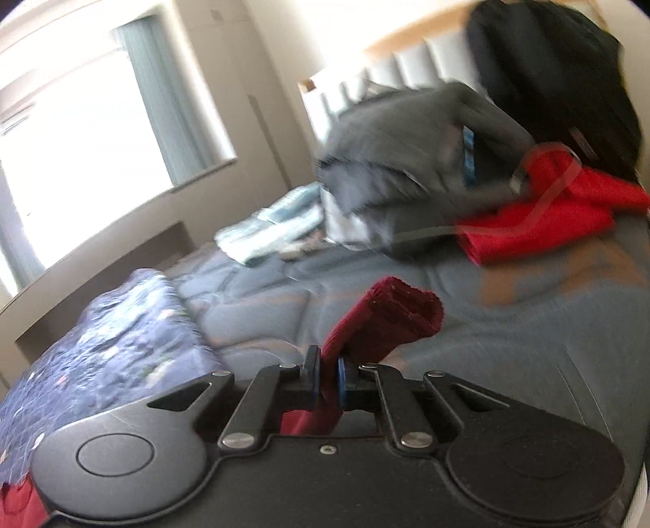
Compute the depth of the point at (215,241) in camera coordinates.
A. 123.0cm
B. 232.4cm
A
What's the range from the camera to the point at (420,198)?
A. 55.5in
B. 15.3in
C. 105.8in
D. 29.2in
B
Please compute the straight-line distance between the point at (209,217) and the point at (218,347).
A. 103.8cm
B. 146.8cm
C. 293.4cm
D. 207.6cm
B
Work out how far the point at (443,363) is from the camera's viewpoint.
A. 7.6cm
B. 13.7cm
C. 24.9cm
C
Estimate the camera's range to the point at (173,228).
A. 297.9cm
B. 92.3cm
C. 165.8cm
C
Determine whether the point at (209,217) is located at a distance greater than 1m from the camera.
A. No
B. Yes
B
